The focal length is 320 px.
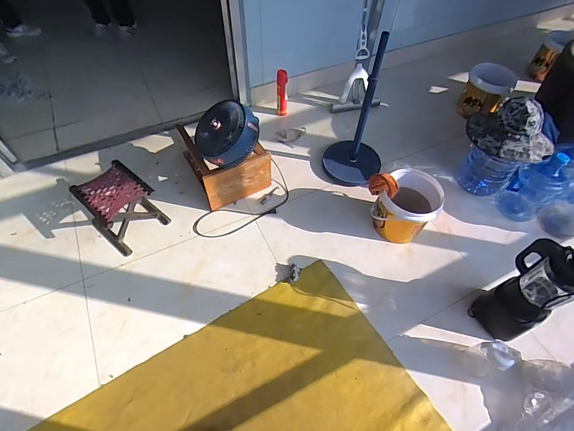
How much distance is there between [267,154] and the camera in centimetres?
145.6

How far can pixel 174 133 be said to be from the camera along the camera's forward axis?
1775 mm

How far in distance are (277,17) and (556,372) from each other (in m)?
1.901

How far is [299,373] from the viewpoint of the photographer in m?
1.154

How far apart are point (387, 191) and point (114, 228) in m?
1.140

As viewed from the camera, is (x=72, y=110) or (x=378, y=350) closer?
(x=378, y=350)

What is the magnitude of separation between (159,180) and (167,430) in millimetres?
1049

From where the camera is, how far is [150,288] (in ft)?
4.198

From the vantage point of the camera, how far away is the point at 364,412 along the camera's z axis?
3.561ft

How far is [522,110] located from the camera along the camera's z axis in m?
1.418

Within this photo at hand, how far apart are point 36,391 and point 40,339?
171mm

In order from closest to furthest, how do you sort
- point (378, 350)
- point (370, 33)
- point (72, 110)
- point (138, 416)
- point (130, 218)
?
1. point (138, 416)
2. point (378, 350)
3. point (130, 218)
4. point (72, 110)
5. point (370, 33)

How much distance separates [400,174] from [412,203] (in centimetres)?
20.8

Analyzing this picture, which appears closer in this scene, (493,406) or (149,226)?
(493,406)

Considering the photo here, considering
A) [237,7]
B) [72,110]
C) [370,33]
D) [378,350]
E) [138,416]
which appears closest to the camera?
[138,416]

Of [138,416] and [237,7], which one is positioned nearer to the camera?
[138,416]

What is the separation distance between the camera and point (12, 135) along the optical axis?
156.4 centimetres

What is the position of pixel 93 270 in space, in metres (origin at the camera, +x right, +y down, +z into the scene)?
(-0.776, 0.221, 1.299)

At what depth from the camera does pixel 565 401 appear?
42.01 inches

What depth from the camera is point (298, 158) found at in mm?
1745

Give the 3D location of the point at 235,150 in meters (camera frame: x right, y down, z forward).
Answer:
(-0.210, -0.264, 1.323)

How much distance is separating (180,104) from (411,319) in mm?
1630

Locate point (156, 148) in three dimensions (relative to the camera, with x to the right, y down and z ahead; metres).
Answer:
(-0.674, -0.346, 1.679)
